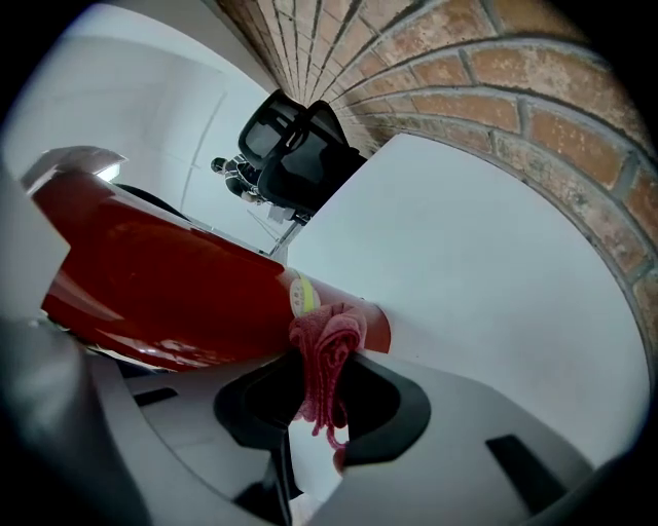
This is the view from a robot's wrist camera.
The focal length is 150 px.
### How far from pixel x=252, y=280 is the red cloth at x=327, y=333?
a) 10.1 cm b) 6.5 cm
b

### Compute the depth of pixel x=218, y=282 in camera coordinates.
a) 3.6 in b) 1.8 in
a

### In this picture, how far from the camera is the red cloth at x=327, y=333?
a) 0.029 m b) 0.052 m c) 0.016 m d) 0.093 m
d

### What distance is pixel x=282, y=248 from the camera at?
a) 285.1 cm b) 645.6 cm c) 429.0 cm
a

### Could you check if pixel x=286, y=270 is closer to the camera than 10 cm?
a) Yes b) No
b

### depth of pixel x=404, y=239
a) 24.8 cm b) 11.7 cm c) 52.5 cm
a

